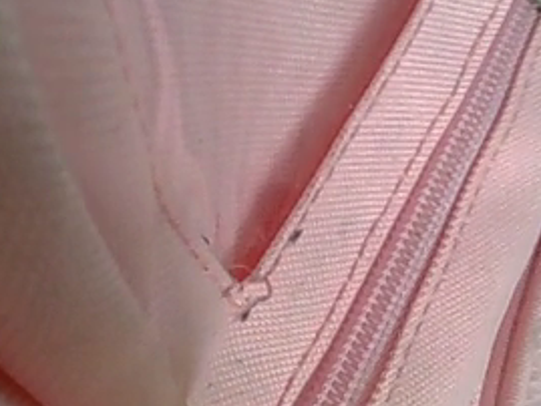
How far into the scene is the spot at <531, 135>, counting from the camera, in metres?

Seen from the camera, the spot at <531, 135> lies at a depth of 0.148 m.

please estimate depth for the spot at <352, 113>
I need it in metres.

From the lens, the spot at <352, 113> is about 0.121 m away.

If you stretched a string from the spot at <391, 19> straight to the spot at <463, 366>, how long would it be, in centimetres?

The real-world distance between the spot at <391, 19> and the spot at <463, 366> is approximately 6.1 cm.

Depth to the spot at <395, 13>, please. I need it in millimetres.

In this image, the depth of the spot at <395, 13> is roughly 127 mm.

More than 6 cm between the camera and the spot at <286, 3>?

yes

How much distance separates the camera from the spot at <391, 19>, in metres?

The spot at <391, 19> appears at a camera distance of 0.127 m.

